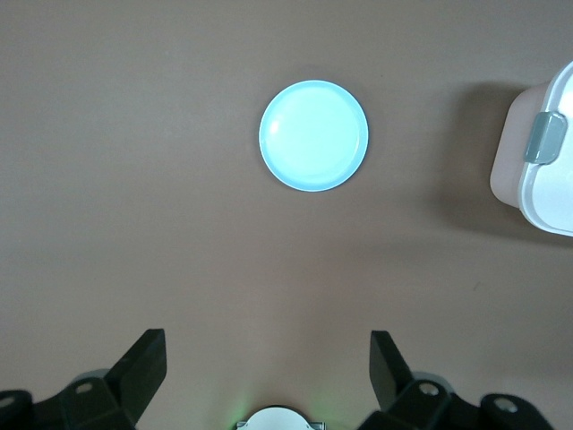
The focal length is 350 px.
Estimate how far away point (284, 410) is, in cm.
70.7
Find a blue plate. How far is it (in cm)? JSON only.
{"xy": [313, 133], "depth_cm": 60.2}
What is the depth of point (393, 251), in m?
0.643
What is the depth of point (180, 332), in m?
0.695
